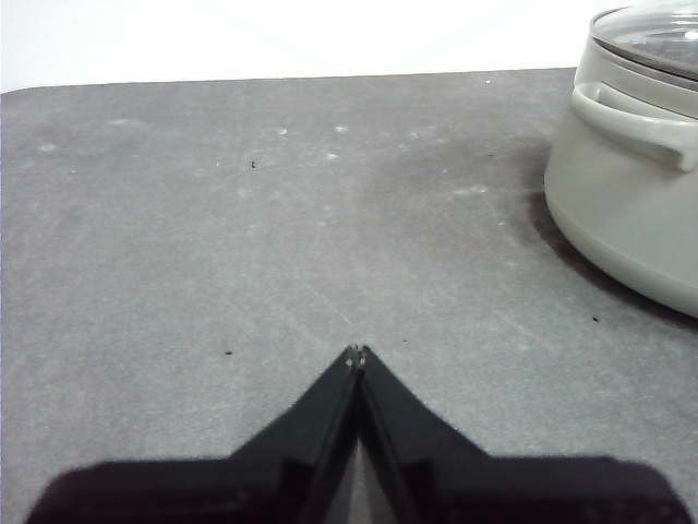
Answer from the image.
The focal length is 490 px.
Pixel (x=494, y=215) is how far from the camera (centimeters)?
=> 40.0 cm
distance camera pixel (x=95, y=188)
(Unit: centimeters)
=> 44.1 cm
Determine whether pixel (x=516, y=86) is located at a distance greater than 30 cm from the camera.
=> yes
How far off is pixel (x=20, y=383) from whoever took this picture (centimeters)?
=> 26.3 cm
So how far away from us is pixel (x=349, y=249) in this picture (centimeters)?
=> 36.3 cm
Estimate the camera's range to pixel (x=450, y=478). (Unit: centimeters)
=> 5.4 cm
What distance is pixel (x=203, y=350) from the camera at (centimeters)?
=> 28.2 cm
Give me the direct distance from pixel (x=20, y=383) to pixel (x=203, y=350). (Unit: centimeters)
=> 9.4 cm
